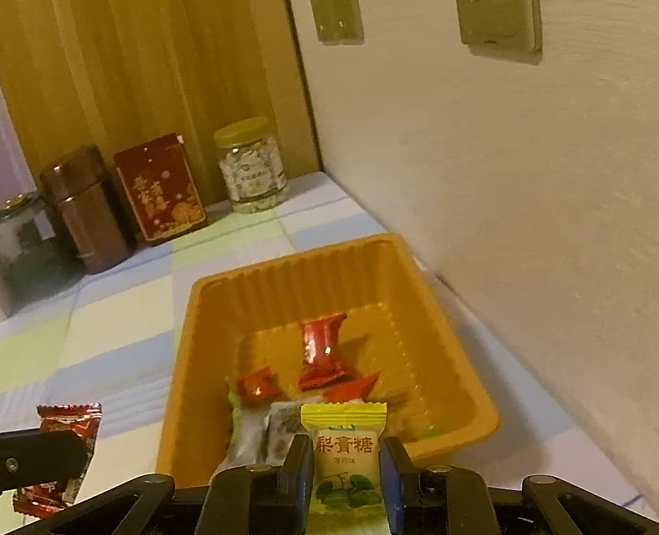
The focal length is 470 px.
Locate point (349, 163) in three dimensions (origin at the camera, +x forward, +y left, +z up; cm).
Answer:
(73.0, -3.0, 16.4)

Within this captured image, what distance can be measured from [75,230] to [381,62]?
1.765ft

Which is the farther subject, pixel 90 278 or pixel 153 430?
pixel 90 278

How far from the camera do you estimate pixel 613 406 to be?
27.0 cm

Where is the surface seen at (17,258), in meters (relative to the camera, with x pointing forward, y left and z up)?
(0.673, 0.520, 0.034)

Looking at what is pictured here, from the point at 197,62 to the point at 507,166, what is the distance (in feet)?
2.000

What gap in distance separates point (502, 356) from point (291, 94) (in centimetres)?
61.3

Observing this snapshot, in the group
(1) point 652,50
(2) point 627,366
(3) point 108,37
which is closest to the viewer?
(1) point 652,50

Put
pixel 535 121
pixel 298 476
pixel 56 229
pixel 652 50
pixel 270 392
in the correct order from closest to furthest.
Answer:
1. pixel 298 476
2. pixel 652 50
3. pixel 535 121
4. pixel 270 392
5. pixel 56 229

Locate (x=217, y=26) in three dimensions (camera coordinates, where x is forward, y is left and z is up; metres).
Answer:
(0.721, 0.189, 0.416)

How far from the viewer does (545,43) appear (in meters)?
0.242

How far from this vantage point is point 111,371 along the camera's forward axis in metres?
0.494

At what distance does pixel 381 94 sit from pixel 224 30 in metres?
0.381

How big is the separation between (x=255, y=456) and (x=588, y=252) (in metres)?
0.272

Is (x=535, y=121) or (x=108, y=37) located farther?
(x=108, y=37)

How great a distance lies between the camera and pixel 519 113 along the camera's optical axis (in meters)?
0.293

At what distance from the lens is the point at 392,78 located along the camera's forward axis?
1.552 ft

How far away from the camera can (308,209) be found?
748 mm

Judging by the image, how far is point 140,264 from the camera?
71.9 centimetres

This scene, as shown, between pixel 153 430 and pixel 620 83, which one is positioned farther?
pixel 153 430

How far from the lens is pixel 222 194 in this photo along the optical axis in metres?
0.849

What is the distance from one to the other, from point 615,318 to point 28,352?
2.268 ft

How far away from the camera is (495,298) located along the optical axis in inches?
15.90
